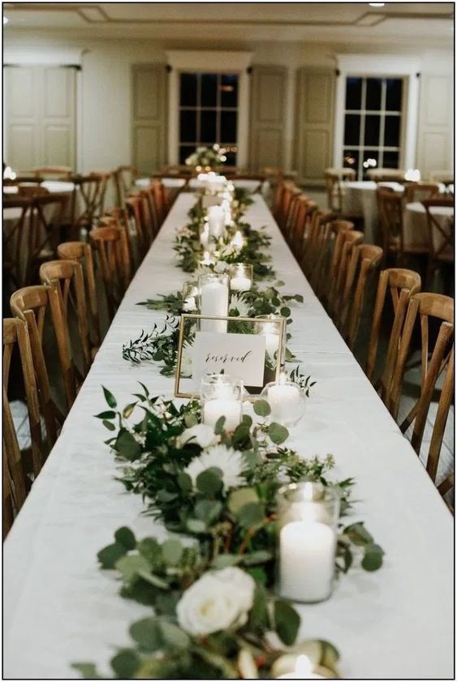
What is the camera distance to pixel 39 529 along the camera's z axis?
148 centimetres

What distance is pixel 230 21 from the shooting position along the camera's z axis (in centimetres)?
1084

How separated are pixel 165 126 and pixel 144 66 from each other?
0.82 meters

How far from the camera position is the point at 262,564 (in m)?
1.27

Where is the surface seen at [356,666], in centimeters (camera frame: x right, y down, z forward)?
(16, 41, 113)

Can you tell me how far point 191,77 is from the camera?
12.3m

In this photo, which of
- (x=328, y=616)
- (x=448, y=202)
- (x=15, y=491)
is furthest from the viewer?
(x=448, y=202)

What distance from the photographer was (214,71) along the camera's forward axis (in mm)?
12109

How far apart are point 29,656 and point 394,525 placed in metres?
0.67

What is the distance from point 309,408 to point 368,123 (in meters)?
10.9

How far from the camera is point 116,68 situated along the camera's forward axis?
12125 millimetres

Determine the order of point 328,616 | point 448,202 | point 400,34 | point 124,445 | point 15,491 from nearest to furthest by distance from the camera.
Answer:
point 328,616 → point 124,445 → point 15,491 → point 448,202 → point 400,34

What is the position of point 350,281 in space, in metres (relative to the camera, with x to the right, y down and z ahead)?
(0.55, -0.27, 4.01)

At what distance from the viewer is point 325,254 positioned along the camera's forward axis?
5070 millimetres

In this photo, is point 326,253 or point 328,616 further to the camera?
point 326,253

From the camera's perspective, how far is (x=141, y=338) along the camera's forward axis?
9.04 ft

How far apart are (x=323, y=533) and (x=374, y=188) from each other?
864 centimetres

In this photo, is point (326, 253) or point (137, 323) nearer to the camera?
point (137, 323)

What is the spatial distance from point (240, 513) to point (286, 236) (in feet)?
20.0

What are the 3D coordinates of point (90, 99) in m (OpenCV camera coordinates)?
(-1.88, -3.30, 12.20)

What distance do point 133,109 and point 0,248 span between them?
986 cm

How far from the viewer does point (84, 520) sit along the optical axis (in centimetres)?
151
